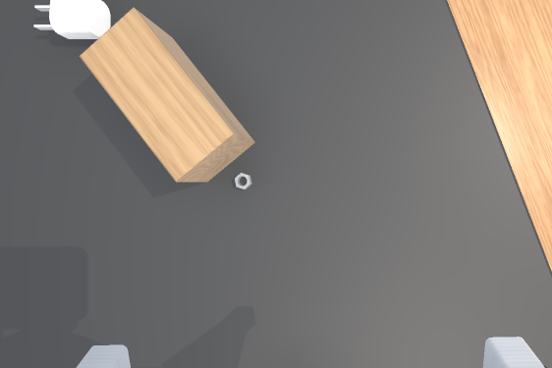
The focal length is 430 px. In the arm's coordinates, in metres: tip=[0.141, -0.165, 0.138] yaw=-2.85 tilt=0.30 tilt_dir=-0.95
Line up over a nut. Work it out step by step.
Nut: pixel (238, 181)
Going straight down, the gripper lands at: (334, 254)
Offset right in the image ≈ -0.061 m
Offset up in the image ≈ 0.050 m
Image right, in the arm's axes = (cos(yaw), sin(yaw)) = (cos(-2.85), sin(-2.85)) = (-0.958, -0.287)
Image up, in the arm's axes = (-sin(yaw), cos(yaw)) = (0.287, -0.958)
Move = offset right × image right + offset up × image up = -0.061 × (-0.958, -0.287) + 0.050 × (0.287, -0.958) = (0.073, -0.030) m
New position = tip + move = (0.141, -0.165) + (0.073, -0.030) = (0.214, -0.195) m
Length of the move = √(0.073² + (-0.030)²) = 0.079 m
Lined up before the move (within 0.02 m)? 0.079 ≥ 0.02, so no
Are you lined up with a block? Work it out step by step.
Block: pixel (166, 99)
Going straight down, the gripper lands at: (334, 254)
Offset right in the image ≈ -0.087 m
Offset up in the image ≈ 0.096 m
Image right, in the arm's axes = (cos(yaw), sin(yaw)) = (cos(-2.85), sin(-2.85)) = (-0.958, -0.287)
Image up, in the arm's axes = (-sin(yaw), cos(yaw)) = (0.287, -0.958)
Move = offset right × image right + offset up × image up = -0.087 × (-0.958, -0.287) + 0.096 × (0.287, -0.958) = (0.111, -0.067) m
New position = tip + move = (0.141, -0.165) + (0.111, -0.067) = (0.252, -0.232) m
Length of the move = √(0.111² + (-0.067)²) = 0.130 m
Lined up (within 0.02 m)? 0.130 ≥ 0.02, so no
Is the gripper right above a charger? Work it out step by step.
Charger: pixel (77, 17)
Going straight down, the gripper lands at: (334, 254)
Offset right in the image ≈ -0.157 m
Offset up in the image ≈ 0.157 m
Image right, in the arm's axes = (cos(yaw), sin(yaw)) = (cos(-2.85), sin(-2.85)) = (-0.958, -0.287)
Image up, in the arm's axes = (-sin(yaw), cos(yaw)) = (0.287, -0.958)
Move = offset right × image right + offset up × image up = -0.157 × (-0.958, -0.287) + 0.157 × (0.287, -0.958) = (0.195, -0.105) m
New position = tip + move = (0.141, -0.165) + (0.195, -0.105) = (0.336, -0.270) m
Length of the move = √(0.195² + (-0.105)²) = 0.221 m
Lined up (within 0.02 m)? 0.221 ≥ 0.02, so no
